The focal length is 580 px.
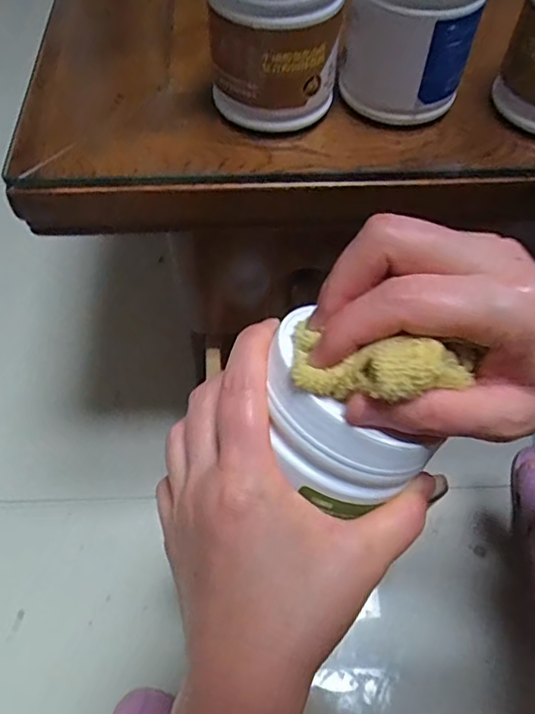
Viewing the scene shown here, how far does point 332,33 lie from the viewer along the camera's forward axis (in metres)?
0.361

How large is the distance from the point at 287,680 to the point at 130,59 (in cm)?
44.9

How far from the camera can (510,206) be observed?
1.397ft

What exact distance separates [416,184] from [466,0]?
0.113 meters

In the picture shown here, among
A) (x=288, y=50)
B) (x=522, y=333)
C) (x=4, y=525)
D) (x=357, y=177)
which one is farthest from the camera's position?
(x=4, y=525)

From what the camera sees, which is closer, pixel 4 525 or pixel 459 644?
pixel 459 644

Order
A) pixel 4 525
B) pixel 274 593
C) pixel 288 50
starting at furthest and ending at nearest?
pixel 4 525 > pixel 288 50 > pixel 274 593

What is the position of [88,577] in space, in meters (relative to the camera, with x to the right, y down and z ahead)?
(-0.222, 0.273, 0.728)

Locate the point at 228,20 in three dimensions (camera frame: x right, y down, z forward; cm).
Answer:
(-2.4, -20.8, 34.7)

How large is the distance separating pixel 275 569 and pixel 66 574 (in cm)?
60.2

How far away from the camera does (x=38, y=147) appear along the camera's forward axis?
408 mm

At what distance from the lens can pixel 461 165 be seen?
0.395 metres

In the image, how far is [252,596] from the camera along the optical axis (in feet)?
0.719

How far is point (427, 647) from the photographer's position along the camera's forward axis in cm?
68.7

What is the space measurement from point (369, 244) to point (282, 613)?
14.1cm

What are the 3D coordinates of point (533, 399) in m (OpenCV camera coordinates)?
(0.099, 0.016, 0.214)

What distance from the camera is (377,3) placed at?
34.3cm

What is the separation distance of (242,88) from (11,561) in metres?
0.648

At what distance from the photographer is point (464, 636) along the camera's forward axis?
682 millimetres

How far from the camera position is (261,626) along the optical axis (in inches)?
8.52

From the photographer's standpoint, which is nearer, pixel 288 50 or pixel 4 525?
pixel 288 50

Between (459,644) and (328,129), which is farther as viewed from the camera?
(459,644)

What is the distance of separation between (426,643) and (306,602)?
1.813 feet
